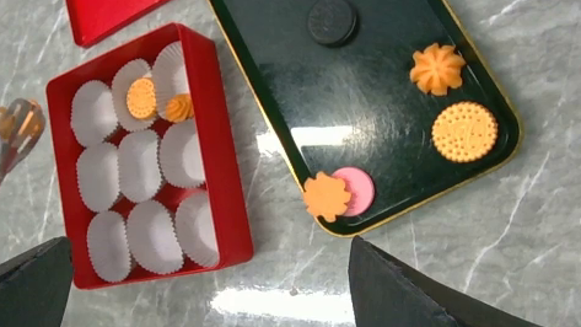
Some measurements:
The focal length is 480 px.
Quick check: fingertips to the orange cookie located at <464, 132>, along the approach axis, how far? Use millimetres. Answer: approx. 205 mm
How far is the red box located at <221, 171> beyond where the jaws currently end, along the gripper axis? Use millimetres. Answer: approx. 238 mm
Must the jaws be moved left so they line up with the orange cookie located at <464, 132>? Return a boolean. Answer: false
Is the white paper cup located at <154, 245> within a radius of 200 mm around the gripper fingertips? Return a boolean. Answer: false
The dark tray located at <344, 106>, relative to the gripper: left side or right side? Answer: right
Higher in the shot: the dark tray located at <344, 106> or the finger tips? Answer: the dark tray located at <344, 106>
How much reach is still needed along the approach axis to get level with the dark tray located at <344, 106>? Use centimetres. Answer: approx. 26.8 cm
